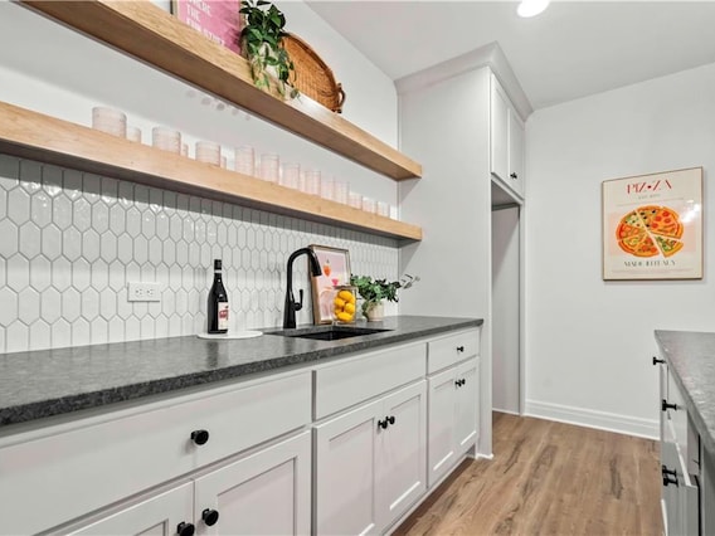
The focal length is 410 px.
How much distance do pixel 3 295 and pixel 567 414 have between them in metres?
3.65

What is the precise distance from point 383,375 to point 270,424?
24.0 inches

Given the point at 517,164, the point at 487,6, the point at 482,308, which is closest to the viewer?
the point at 487,6

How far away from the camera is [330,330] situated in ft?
6.93

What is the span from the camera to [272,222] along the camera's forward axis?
2.02m

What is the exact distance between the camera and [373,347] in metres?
1.59

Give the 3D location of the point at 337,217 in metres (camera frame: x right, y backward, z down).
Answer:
(-0.10, -2.09, -0.26)

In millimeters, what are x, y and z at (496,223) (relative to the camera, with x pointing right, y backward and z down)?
(1245, -3659, -400)

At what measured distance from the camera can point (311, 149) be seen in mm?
2289

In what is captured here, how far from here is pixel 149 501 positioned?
2.86 feet

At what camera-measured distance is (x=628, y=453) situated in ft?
8.84

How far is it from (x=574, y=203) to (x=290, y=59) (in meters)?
2.59

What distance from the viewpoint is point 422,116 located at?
2.95 metres

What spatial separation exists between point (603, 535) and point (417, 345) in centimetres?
117

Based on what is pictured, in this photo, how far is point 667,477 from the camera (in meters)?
1.42

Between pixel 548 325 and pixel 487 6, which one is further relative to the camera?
pixel 548 325

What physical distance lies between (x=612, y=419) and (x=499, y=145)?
2254 mm

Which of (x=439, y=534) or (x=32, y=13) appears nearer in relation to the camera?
(x=32, y=13)

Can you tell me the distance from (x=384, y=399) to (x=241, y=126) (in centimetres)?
137

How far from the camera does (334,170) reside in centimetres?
246

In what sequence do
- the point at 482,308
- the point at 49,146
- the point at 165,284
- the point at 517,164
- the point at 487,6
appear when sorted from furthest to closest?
1. the point at 517,164
2. the point at 482,308
3. the point at 487,6
4. the point at 165,284
5. the point at 49,146

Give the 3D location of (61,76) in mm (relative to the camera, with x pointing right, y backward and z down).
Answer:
(-950, -1286, -615)

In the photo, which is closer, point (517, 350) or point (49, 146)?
point (49, 146)
